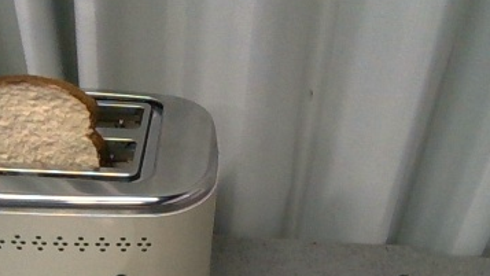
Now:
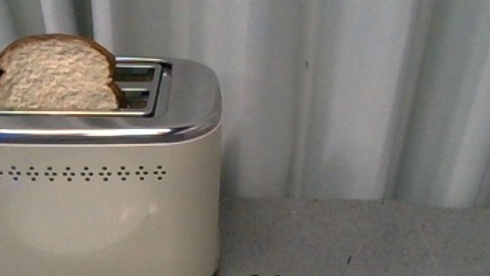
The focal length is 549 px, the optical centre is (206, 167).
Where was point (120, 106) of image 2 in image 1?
[101, 161]
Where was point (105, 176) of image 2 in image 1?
[81, 246]
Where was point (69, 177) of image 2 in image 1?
[39, 247]
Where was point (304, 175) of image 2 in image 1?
[302, 211]
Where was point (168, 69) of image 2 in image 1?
[158, 110]
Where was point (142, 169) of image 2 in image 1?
[123, 241]
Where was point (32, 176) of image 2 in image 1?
out of view
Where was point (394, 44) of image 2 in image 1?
[410, 85]
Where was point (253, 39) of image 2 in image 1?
[254, 71]
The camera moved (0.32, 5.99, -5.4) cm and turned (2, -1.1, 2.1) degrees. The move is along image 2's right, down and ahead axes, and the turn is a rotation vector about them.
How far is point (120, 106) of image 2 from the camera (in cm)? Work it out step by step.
Same point in image 1: (101, 161)
Lens distortion: small
Without the rotation = (101, 161) rotated by (-2, 1.1, -2.1) degrees = (112, 184)
Shift in y = 184 − 106 = 78 px
Pixels from centre = 184 − 167 = 17 px
Depth = (focal length × move down − pixels from centre × move ahead) / shift = (549 × 5.99 − 17 × (-5.4)) / 78 = (3288.51 − (-91.8)) / 78 = 3380.31 / 78 = 43.3 cm
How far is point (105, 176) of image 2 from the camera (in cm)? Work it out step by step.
Same point in image 1: (81, 246)
Lens distortion: small
Without the rotation = (81, 246) rotated by (-2, 1.1, -2.1) degrees = (95, 270)
Shift in y = 270 − 176 = 94 px
Pixels from centre = 270 − 167 = 103 px
Depth = (focal length × move down − pixels from centre × move ahead) / shift = (549 × 5.99 − 103 × (-5.4)) / 94 = (3288.51 − (-556.2)) / 94 = 3844.71 / 94 = 40.9 cm
